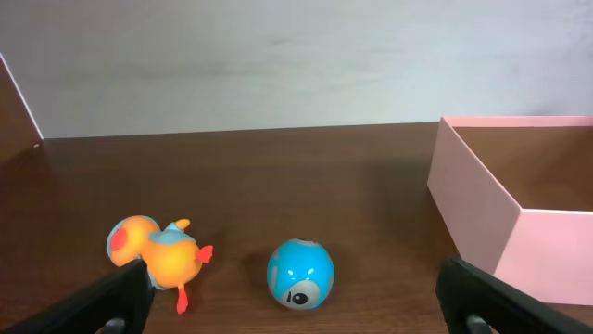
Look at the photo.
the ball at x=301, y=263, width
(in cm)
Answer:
Probably around 5.6 cm.
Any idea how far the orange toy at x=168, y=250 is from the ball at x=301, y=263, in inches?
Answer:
About 4.9 in apart.
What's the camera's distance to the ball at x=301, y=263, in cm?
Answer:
Roughly 24.4 cm.
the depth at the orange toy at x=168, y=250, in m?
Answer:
Looks like 0.273 m.
